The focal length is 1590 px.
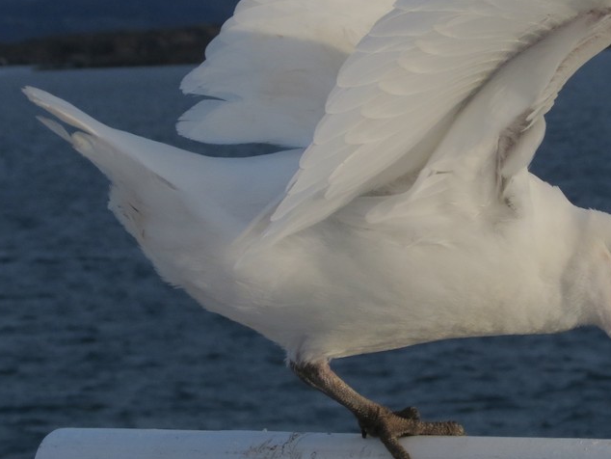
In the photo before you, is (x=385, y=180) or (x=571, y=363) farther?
(x=571, y=363)

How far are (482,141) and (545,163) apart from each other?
4119 centimetres

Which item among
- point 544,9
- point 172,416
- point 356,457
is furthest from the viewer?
point 172,416

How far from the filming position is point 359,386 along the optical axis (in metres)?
17.5

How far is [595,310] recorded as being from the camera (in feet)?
12.9

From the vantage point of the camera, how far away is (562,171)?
41.7 metres

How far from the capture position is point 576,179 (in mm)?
38951

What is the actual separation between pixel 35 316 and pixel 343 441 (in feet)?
71.4

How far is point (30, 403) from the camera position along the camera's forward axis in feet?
59.7

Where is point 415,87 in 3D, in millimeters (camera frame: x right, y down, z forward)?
(245, -316, 3518)

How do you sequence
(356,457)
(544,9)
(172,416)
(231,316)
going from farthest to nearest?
(172,416) > (231,316) > (544,9) > (356,457)

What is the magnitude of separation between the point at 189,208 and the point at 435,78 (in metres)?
0.74

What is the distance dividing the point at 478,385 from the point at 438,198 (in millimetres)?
14032

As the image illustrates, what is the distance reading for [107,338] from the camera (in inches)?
879

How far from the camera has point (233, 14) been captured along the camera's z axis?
4545 millimetres

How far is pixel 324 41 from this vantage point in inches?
176

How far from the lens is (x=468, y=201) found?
373 centimetres

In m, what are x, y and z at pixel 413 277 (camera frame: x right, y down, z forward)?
(0.25, 0.11, 3.71)

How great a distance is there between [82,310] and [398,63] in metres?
21.6

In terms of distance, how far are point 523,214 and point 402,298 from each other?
1.21 ft

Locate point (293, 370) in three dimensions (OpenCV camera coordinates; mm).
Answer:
(-30, 355, 4008)

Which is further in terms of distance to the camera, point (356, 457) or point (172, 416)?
point (172, 416)

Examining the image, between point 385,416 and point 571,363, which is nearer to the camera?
point 385,416
